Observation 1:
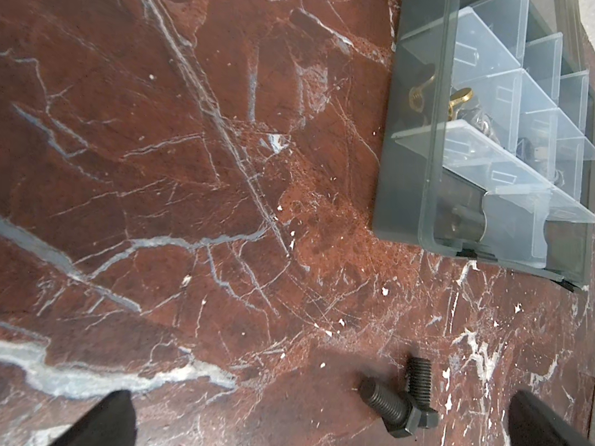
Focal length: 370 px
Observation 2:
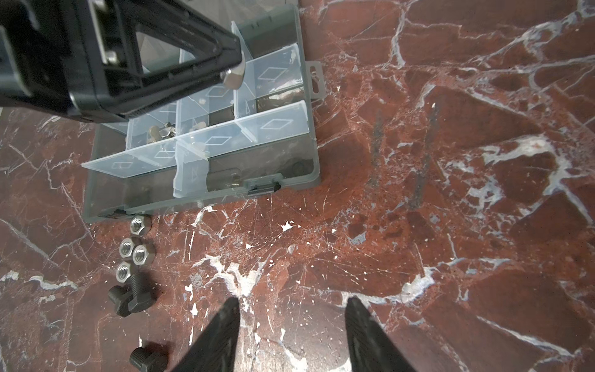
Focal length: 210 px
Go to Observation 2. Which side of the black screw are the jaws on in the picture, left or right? right
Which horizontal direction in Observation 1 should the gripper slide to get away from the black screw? left
